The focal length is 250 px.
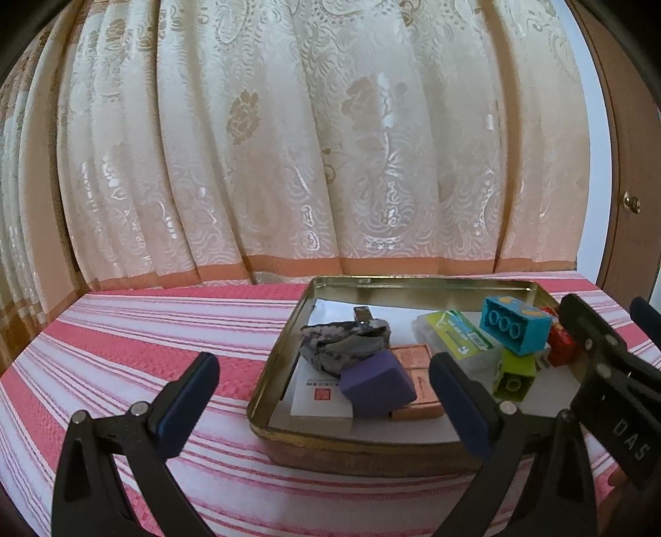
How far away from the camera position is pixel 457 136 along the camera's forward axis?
0.922 feet

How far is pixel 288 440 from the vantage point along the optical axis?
11.8cm

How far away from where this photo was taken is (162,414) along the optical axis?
0.201ft

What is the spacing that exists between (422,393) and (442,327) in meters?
0.077

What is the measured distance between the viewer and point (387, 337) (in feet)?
0.570

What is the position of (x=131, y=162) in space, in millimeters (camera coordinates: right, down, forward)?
(-316, -198, 291)

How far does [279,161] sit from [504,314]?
0.313 meters

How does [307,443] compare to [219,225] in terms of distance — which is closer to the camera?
[307,443]

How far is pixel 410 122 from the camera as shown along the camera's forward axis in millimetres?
270

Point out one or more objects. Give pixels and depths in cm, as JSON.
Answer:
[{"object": "purple block", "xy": [376, 386], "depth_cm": 14.3}, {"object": "gold metal tray", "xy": [281, 355], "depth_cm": 18.9}, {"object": "cream patterned curtain", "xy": [310, 144], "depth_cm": 29.2}, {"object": "white card", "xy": [320, 398], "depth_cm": 15.9}, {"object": "green brick", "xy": [514, 376], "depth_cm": 14.6}, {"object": "blue brick", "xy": [514, 326], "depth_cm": 16.5}]

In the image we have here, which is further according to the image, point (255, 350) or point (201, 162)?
point (201, 162)

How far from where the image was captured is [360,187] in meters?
0.331

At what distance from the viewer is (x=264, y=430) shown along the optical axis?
0.119 metres

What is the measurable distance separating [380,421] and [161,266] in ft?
1.410

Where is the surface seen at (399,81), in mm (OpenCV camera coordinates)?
(99, -261, 241)

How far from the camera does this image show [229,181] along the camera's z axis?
0.355m
